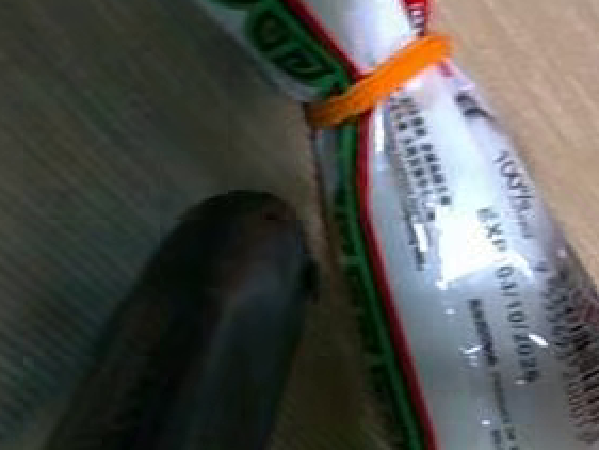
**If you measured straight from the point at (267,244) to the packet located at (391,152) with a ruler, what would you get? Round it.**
2 centimetres

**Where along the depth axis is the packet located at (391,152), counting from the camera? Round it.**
11 centimetres

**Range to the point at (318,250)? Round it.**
12 centimetres

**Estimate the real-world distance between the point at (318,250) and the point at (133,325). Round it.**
5 centimetres

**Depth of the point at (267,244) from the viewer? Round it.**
9 centimetres

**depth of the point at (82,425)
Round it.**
6 centimetres

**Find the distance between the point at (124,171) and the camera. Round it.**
11 centimetres

